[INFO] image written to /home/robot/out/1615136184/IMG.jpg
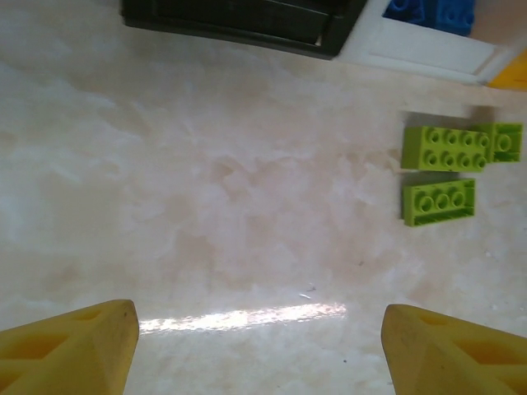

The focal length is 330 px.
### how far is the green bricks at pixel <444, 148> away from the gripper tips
21.2 cm

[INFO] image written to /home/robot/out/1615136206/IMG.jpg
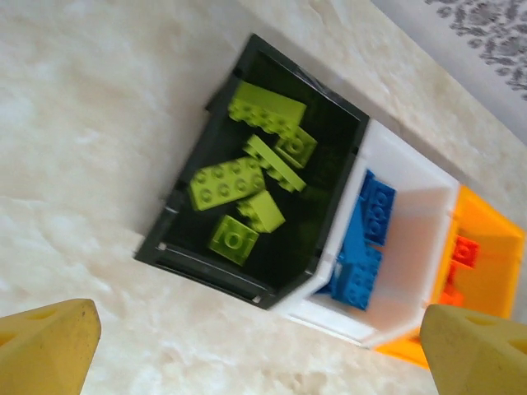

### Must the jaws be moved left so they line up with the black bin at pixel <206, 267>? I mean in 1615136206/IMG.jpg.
yes

